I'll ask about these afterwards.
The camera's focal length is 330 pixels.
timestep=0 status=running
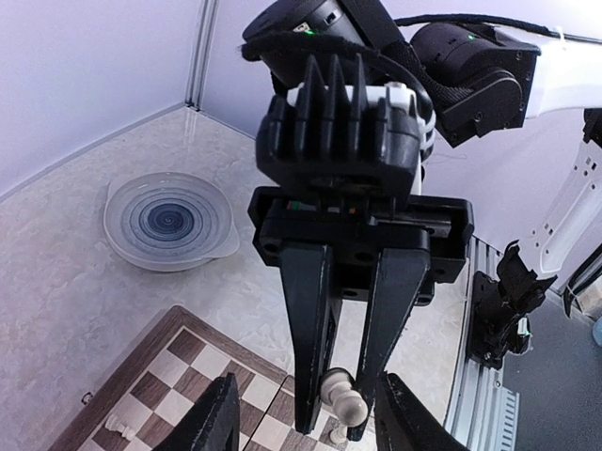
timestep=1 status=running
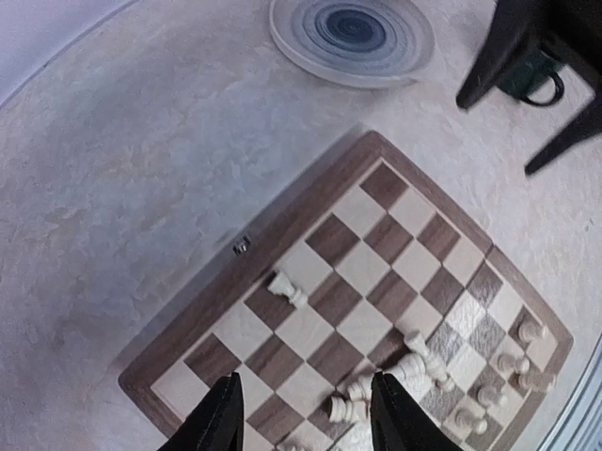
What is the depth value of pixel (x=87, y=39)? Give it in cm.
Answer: 30.8 cm
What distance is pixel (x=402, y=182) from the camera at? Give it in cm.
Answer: 25.8 cm
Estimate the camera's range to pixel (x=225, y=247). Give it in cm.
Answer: 25.8 cm
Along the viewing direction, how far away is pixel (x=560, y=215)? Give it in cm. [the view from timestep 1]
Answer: 29.6 cm
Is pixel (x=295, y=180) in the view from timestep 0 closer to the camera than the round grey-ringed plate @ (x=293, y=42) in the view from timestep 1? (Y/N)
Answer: Y
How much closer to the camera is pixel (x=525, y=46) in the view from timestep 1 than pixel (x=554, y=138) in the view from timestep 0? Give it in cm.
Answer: 37.9 cm
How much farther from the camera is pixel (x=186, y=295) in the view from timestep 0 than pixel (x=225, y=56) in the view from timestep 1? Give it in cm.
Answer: 7.3 cm
